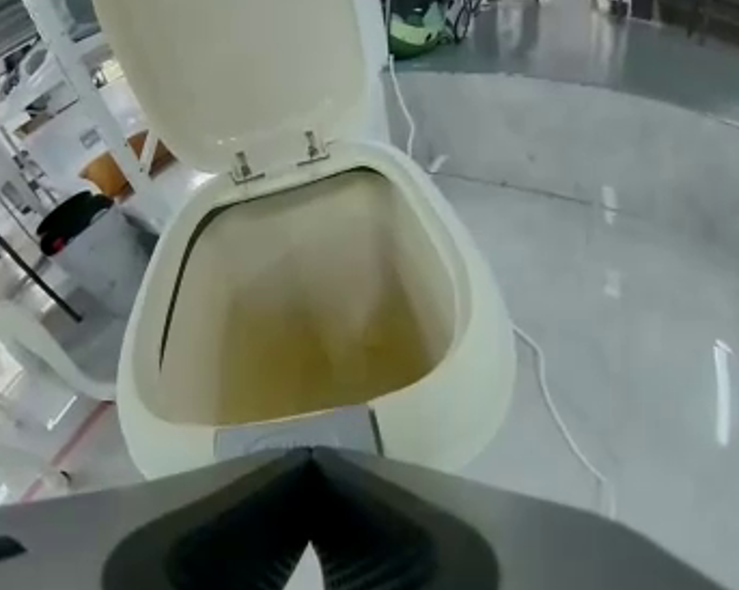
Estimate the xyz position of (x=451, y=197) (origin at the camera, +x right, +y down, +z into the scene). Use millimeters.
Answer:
(207, -241, 790)

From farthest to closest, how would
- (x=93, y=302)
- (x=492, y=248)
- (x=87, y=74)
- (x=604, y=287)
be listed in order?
(x=93, y=302), (x=492, y=248), (x=604, y=287), (x=87, y=74)

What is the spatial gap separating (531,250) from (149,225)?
865 millimetres

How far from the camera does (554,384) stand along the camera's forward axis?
474mm

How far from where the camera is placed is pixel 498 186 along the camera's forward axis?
78.9 cm

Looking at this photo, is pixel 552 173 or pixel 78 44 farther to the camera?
pixel 552 173

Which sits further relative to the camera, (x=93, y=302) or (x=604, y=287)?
(x=93, y=302)

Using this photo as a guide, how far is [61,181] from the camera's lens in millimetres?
970

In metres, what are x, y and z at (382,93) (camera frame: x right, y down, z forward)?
(0.046, -0.516, 0.759)

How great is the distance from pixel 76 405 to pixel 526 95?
4.032ft

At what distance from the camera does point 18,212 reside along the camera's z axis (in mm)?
1573

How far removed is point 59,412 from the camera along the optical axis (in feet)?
1.792

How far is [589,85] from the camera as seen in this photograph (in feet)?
1.741

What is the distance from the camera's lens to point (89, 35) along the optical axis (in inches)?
14.29

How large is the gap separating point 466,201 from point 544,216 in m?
0.182

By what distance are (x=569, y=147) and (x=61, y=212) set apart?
1359mm

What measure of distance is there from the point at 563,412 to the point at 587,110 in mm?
577

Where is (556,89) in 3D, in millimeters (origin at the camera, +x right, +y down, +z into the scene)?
(397, -410, 566)

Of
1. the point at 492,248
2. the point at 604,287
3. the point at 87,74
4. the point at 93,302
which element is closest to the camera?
the point at 87,74

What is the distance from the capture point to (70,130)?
0.895m

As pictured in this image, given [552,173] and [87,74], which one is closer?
[87,74]

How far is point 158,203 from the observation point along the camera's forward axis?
562 mm

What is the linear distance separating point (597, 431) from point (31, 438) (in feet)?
3.789
